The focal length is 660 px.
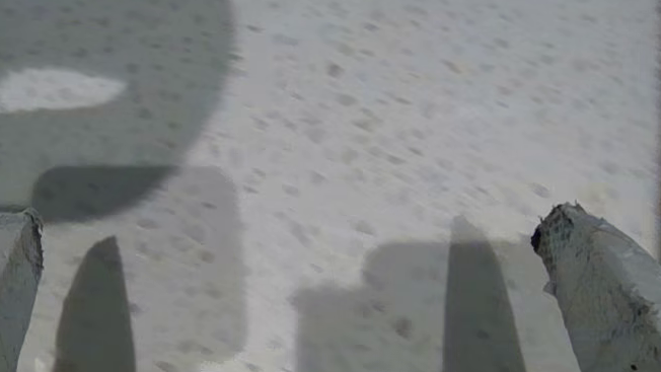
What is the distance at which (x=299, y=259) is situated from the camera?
0.165m

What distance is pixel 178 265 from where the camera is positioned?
0.161 meters

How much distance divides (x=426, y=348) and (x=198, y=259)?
0.194 ft

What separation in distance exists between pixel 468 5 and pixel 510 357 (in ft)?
0.354

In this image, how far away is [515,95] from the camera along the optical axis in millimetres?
196

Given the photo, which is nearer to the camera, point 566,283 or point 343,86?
point 566,283

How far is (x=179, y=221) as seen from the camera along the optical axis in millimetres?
167

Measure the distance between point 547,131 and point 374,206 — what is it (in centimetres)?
5.4

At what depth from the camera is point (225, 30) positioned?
0.654 feet

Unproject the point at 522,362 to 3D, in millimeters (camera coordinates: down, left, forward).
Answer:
(42, -44, 158)

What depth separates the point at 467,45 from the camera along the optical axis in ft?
0.670

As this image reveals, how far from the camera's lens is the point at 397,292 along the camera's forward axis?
16.4cm

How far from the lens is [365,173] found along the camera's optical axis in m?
0.179

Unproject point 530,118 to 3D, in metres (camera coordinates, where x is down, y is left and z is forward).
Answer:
(-0.018, -0.054, 0.193)

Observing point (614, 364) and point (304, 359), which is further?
point (304, 359)

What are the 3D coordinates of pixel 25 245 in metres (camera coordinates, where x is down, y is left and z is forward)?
(0.011, 0.056, 0.114)

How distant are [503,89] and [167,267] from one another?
0.106 metres

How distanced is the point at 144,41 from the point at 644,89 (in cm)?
14.2

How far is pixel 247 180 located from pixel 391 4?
0.244 feet

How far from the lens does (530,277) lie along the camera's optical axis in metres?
0.169
